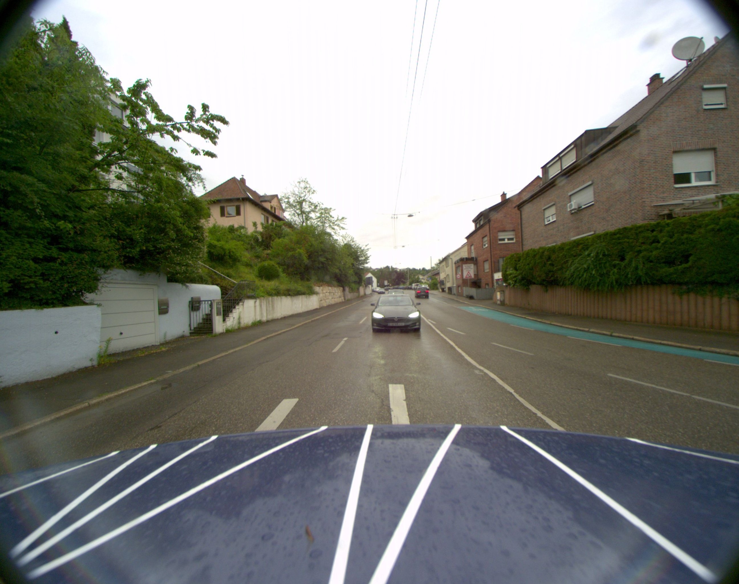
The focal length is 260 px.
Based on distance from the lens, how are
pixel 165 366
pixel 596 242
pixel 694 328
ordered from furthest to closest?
pixel 596 242 → pixel 694 328 → pixel 165 366

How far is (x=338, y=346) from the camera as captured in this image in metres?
8.24

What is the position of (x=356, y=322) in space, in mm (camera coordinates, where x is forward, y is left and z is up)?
(14411, 789, -1509)

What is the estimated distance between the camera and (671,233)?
9.37 m

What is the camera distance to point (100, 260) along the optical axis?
20.2ft

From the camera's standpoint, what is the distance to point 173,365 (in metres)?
6.90

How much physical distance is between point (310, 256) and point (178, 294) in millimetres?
15644

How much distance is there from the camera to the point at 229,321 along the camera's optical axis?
11.6 m

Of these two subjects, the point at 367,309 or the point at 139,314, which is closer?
the point at 139,314

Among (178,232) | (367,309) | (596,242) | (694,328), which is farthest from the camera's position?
(367,309)

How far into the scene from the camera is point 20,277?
193 inches

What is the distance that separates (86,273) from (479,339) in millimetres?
10733

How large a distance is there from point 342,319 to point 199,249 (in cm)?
843

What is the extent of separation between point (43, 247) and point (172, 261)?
3.35m

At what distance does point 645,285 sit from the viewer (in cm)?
1026

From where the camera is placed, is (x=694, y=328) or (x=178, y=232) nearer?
(x=178, y=232)

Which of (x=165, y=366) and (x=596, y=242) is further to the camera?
(x=596, y=242)

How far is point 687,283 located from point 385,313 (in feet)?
35.1

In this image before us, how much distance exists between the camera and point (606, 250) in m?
11.0

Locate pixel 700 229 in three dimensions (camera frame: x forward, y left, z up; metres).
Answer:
(8.68, -11.03, 2.20)

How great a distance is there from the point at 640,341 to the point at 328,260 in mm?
29040

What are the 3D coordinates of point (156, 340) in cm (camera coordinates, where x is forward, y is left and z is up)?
(916, 757, -160)

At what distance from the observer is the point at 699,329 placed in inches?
358
